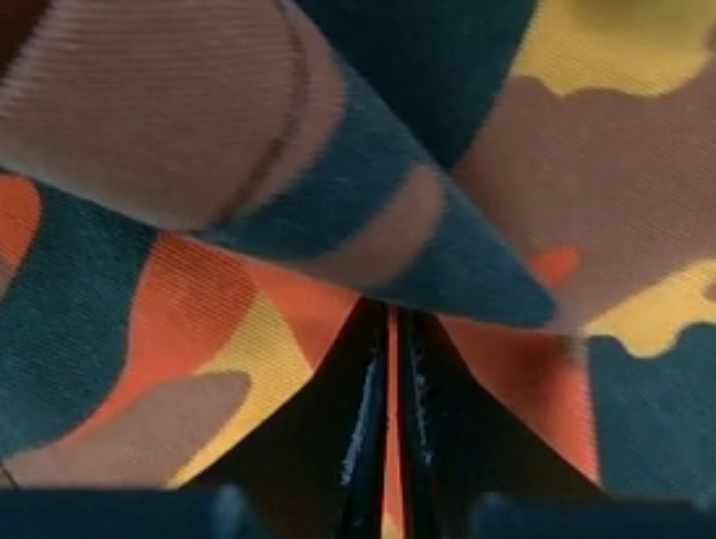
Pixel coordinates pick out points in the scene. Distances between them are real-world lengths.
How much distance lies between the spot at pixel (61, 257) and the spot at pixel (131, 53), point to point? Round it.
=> 5 centimetres
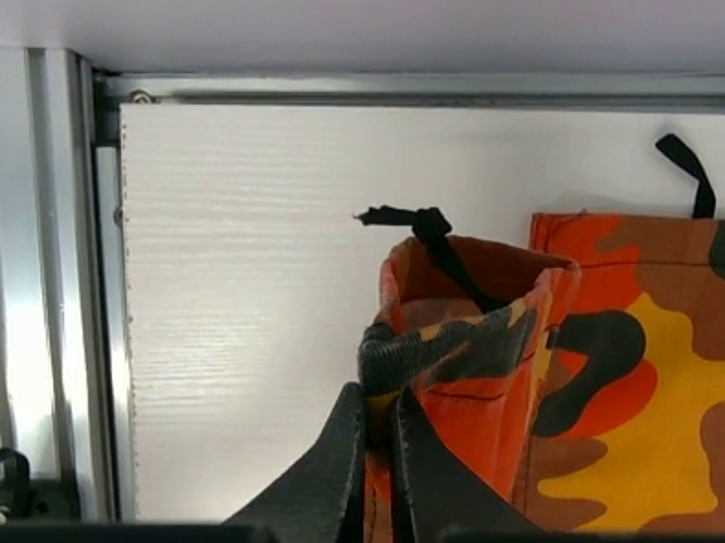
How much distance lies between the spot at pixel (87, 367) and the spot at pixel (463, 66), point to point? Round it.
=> 24 centimetres
